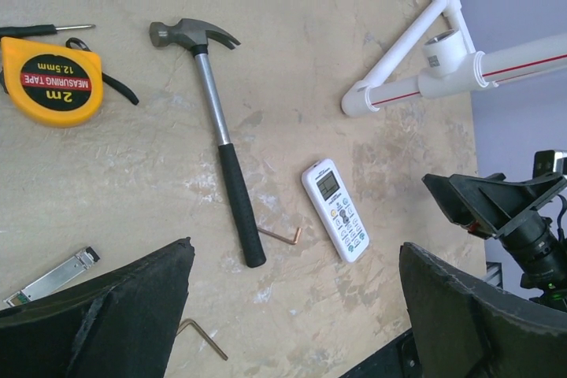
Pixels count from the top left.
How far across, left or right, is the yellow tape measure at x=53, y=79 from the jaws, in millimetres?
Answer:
175 millimetres to the left
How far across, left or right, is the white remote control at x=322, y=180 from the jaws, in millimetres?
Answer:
18 millimetres to the right
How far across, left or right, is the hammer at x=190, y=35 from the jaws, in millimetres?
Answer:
104 millimetres to the left
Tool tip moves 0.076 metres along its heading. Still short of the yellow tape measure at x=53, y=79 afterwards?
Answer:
Yes
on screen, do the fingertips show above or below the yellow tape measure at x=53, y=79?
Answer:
Below
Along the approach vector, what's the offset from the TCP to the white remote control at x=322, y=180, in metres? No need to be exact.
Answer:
About 0.19 metres
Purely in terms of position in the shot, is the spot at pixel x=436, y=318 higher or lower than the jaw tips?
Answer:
Lower
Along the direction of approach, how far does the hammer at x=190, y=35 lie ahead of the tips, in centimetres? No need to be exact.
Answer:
About 23 centimetres
